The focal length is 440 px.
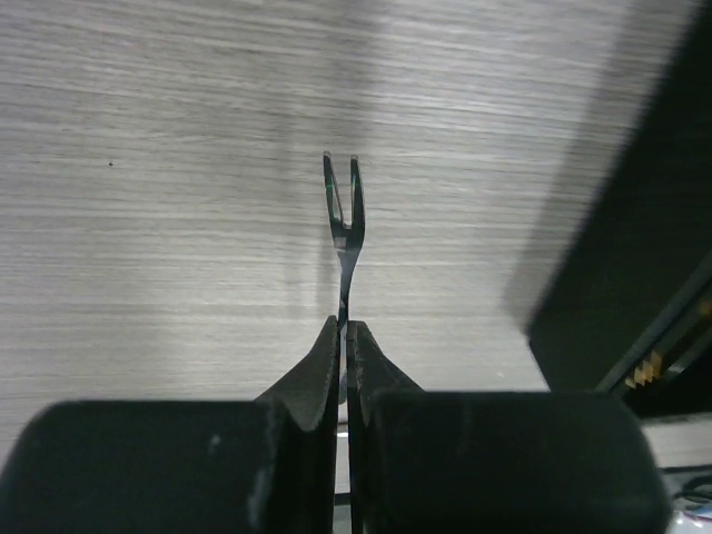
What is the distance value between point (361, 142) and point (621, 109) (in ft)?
0.290

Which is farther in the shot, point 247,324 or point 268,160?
point 247,324

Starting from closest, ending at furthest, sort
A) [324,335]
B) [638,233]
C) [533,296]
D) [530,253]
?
1. [324,335]
2. [638,233]
3. [530,253]
4. [533,296]

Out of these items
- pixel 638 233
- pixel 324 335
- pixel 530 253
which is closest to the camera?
pixel 324 335

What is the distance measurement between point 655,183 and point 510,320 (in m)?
0.095

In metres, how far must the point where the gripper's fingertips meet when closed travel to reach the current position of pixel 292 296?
0.046

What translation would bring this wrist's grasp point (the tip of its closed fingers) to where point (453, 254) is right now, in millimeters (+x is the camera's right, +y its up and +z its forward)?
(44, 25, 33)

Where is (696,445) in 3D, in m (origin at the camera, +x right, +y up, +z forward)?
(0.313, -0.162, 0.398)

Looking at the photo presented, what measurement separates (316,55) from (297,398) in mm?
93

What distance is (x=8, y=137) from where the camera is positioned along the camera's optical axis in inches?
4.94

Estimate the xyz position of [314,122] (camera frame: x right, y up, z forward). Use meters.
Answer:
(-0.013, 0.045, 0.135)

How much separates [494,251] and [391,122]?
0.077 m

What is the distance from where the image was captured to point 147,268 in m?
0.167

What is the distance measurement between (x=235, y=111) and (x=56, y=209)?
7.1cm

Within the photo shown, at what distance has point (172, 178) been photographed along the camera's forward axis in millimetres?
142

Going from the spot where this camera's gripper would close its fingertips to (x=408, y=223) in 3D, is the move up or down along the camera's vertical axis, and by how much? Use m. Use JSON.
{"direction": "up", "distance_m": 0.036}

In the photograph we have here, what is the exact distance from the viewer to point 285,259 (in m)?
0.173

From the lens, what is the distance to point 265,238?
0.539 feet

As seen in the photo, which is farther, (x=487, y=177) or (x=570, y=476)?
(x=487, y=177)

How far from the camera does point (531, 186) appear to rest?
163 mm

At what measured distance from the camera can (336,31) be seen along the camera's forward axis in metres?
0.118

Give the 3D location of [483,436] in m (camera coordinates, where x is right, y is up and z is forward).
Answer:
(0.010, -0.013, 0.033)

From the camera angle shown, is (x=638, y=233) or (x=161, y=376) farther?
(x=161, y=376)

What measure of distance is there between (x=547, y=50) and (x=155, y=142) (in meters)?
0.121

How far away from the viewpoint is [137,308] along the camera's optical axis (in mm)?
181

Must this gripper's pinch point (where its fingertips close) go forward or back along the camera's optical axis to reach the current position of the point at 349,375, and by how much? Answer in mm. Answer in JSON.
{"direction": "back", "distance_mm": 56}

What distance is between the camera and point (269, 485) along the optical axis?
32 millimetres
